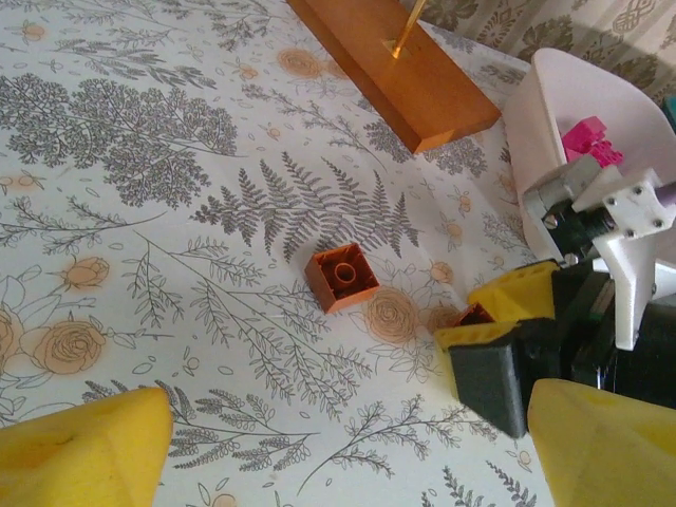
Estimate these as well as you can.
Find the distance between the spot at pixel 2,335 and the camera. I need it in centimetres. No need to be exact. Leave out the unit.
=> 19
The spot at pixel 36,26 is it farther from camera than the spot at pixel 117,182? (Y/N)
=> Y
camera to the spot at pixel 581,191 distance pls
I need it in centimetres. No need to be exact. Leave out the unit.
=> 17
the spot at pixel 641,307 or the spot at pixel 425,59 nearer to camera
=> spot at pixel 641,307
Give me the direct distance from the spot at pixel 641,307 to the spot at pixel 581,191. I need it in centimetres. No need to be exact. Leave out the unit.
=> 6
